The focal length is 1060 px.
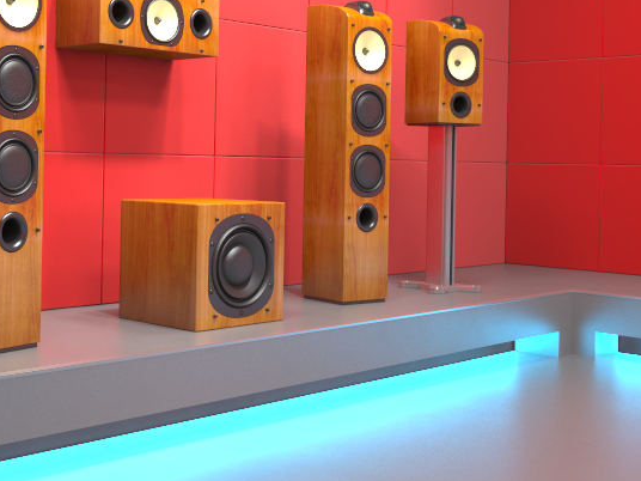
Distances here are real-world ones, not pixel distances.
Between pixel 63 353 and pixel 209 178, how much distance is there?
1.33 meters

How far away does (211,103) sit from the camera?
3804 millimetres

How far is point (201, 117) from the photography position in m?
3.77

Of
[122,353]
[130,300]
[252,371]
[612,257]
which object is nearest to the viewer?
[122,353]

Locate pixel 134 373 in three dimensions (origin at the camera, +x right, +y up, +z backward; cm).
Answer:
(-46, -33, -261)

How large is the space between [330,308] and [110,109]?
3.23ft

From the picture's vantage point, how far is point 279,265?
3.23m

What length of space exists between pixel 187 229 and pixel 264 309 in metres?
0.37

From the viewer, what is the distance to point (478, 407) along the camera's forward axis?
3299 millimetres

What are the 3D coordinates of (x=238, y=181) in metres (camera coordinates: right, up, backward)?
(-0.31, 0.22, -3.93)

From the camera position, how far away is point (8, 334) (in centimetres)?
261

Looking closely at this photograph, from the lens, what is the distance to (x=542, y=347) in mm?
4245

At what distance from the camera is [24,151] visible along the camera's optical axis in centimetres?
261

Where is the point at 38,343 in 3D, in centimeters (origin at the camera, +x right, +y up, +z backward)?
(-73, -27, -274)

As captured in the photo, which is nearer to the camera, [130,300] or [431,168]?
[130,300]

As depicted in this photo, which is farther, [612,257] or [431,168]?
[612,257]

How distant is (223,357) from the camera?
9.29 ft

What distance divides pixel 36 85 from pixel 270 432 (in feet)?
3.67

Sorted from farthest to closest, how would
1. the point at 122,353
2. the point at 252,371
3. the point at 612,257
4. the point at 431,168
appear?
the point at 612,257, the point at 431,168, the point at 252,371, the point at 122,353

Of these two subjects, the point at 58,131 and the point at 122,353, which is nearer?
the point at 122,353

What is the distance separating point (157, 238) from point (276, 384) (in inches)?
21.5

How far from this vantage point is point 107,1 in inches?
124

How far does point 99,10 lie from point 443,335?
154 cm
